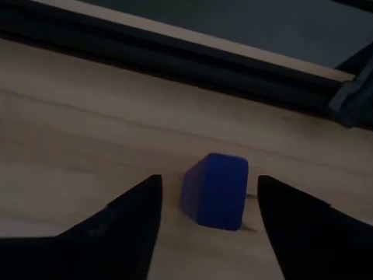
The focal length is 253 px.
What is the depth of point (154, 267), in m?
0.144
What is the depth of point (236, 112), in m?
0.168
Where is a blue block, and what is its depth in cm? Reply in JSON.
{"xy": [214, 191], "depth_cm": 8.5}
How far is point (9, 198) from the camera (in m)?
0.141
